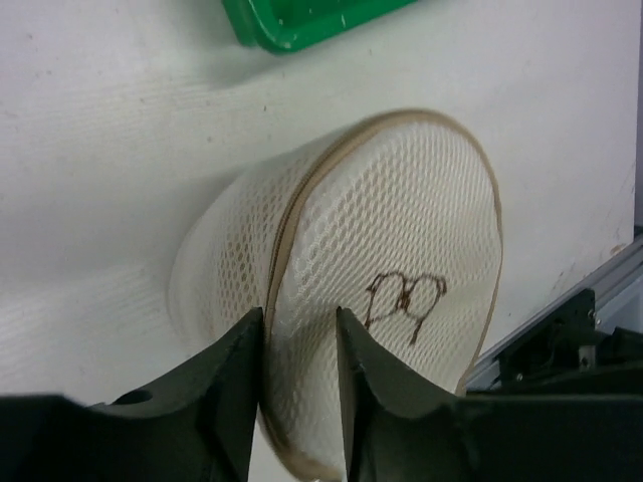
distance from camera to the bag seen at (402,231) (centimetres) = 16
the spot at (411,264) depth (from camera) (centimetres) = 17
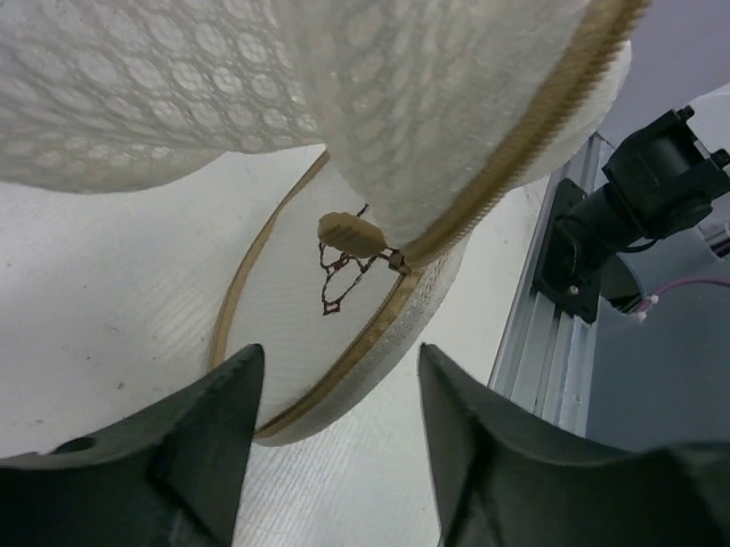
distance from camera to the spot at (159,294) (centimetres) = 24
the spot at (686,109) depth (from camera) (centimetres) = 34
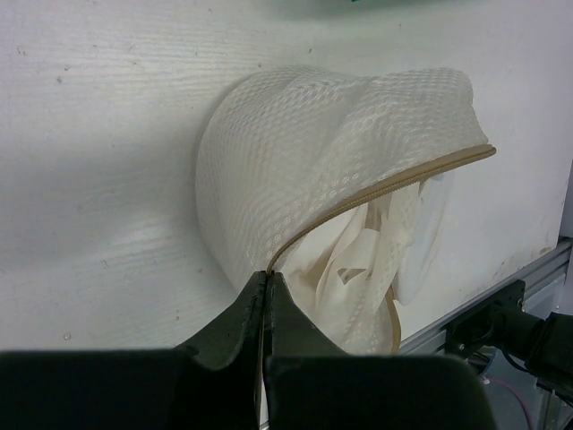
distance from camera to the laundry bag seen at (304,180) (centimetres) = 14
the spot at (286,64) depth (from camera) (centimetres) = 25
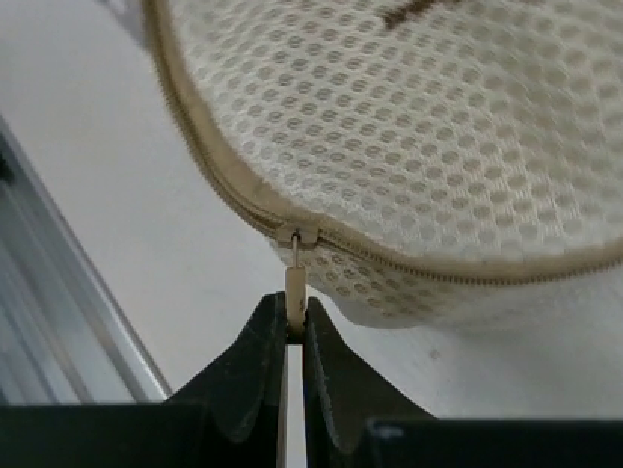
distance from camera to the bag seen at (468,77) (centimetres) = 12
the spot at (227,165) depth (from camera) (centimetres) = 13
